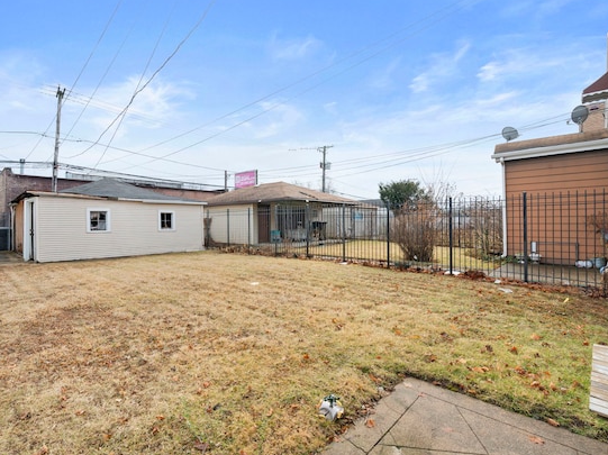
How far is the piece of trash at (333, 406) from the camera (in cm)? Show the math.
Edge pixels: (331, 394), (331, 420)
Real size ≈ 19.8 cm
Size in the image = 420 − 394 = 26 px
Focal length ≈ 310 px
Distance from the camera = focal length × real size ÷ size in the image = 310 × 19.8 ÷ 26 = 236.1 cm
